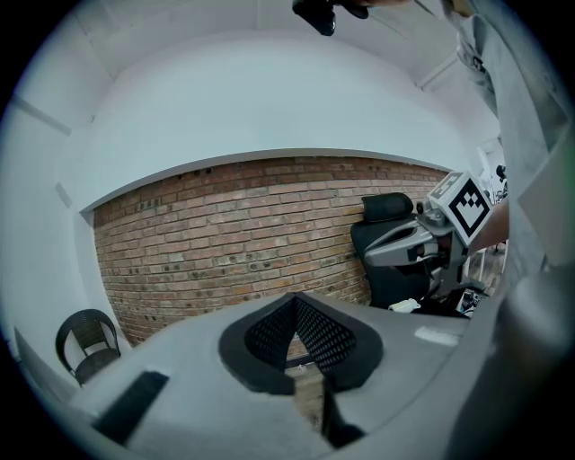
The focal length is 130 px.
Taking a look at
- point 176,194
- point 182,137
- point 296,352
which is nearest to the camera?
point 182,137

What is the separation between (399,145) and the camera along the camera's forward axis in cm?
73.5

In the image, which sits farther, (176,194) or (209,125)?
(176,194)

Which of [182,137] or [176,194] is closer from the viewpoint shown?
[182,137]

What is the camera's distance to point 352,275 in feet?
2.707

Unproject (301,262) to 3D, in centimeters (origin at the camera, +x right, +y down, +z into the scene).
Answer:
(7.0, 20.0, 77.1)

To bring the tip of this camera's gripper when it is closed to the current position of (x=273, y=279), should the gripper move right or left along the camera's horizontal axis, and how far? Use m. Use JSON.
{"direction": "left", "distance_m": 0.100}

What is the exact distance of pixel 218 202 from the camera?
2.287 ft

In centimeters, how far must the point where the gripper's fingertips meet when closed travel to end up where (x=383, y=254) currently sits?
13.7

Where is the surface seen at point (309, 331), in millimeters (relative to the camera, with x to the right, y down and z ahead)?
(15, 75, 85)

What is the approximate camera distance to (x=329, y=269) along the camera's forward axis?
2.619 ft

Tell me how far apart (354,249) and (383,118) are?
0.998 m

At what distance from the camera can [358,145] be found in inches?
26.49

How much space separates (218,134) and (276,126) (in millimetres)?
294

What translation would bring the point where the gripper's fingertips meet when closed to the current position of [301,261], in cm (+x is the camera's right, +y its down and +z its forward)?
(6.2, 14.2, 66.1)

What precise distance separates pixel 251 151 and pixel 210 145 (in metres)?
0.209

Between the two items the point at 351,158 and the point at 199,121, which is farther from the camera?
the point at 351,158

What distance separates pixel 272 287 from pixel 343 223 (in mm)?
583

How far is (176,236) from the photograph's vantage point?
2.148ft

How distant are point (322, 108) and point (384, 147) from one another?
1.580ft

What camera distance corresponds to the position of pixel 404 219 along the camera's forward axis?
2.251ft

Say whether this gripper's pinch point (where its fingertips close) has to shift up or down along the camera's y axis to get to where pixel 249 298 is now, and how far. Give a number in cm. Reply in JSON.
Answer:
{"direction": "down", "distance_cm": 35.9}

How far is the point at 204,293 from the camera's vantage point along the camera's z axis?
2.230 feet

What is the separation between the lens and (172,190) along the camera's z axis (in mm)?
646

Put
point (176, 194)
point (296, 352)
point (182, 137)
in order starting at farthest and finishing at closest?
point (296, 352), point (176, 194), point (182, 137)

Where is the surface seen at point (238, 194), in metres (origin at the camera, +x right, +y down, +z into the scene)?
(-0.284, -0.190, 0.714)

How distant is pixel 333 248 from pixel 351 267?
0.628 ft
